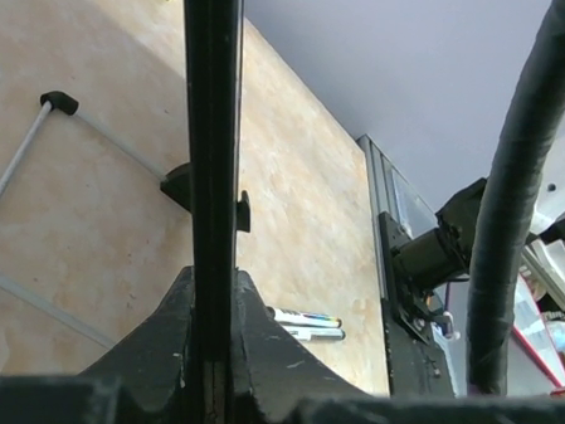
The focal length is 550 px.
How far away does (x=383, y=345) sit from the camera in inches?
21.21

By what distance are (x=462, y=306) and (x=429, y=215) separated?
0.21m

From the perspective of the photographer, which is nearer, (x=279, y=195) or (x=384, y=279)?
(x=279, y=195)

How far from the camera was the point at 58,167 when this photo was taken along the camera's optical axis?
0.999ft

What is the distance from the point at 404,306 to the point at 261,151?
23.2 centimetres

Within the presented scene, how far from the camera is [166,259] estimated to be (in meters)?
0.34

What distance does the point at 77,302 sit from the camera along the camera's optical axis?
265mm

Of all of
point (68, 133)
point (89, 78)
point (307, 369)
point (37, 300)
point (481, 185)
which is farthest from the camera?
point (481, 185)

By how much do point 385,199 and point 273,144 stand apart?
0.923 ft

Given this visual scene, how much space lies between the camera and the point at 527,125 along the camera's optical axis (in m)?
0.09

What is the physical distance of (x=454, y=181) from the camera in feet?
3.21

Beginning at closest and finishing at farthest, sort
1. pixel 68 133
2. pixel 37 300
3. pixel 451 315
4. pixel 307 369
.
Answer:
pixel 307 369 → pixel 37 300 → pixel 68 133 → pixel 451 315

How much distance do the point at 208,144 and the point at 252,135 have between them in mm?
498

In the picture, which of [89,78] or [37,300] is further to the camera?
[89,78]

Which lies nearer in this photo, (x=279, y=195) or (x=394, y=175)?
(x=279, y=195)

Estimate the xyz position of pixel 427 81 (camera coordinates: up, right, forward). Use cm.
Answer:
(20.2, 21.9, 87.4)

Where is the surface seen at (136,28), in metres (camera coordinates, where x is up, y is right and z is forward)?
(0.166, -0.132, 0.478)

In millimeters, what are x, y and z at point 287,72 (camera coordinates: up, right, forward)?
(199, 4, 782)

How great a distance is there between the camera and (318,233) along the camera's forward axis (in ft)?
1.85

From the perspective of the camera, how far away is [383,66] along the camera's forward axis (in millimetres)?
862

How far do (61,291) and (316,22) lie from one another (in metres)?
0.67

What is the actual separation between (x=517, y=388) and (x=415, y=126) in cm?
42.5

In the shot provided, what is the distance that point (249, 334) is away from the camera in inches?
3.86
